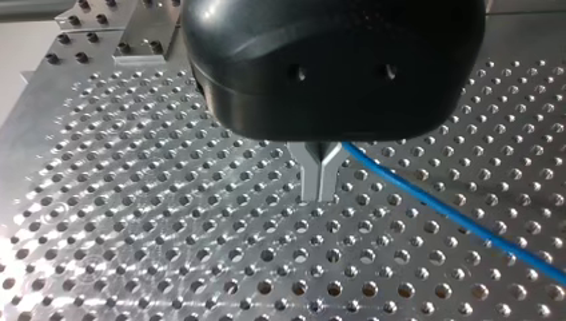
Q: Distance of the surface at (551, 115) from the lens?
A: About 29.6cm
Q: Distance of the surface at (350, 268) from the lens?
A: About 24.2cm
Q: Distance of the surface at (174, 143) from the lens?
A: About 31.0cm
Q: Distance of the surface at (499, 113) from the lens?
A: About 30.2cm
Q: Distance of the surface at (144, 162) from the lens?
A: About 30.1cm
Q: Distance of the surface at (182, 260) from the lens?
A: About 25.3cm
